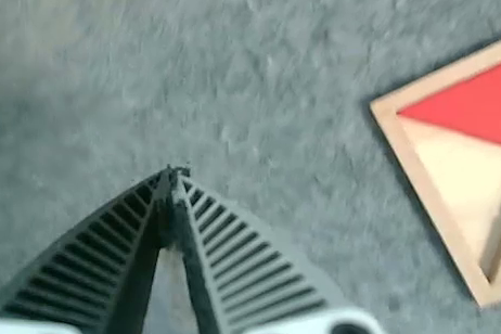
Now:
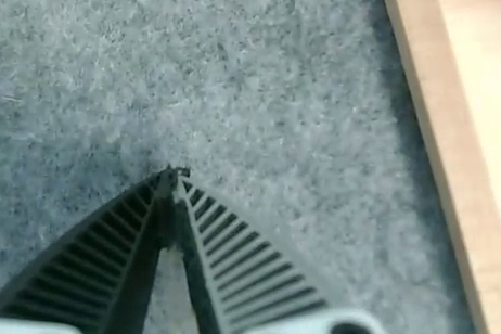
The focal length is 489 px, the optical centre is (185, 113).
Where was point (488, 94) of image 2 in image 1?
[447, 179]
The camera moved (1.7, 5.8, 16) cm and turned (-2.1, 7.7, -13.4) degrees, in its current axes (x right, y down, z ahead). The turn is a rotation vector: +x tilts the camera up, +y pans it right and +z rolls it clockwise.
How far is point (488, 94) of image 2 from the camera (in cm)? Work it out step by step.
Match in image 1: (447, 179)
Lens distortion: small
Corrected for the turn = (447, 179) rotated by (2.1, -7.7, 13.4) degrees = (348, 206)
Parallax in x = 348 - 488 = -140 px
Pixels from centre = 348 - 185 = 163 px
Depth = (focal length * move right - pixels from centre * move ahead) / parallax = (489 * 1.7 - 163 * 16) / (-140) = (831.3 - 2608) / (-140) = -1776.7 / (-140) = 12.7 cm
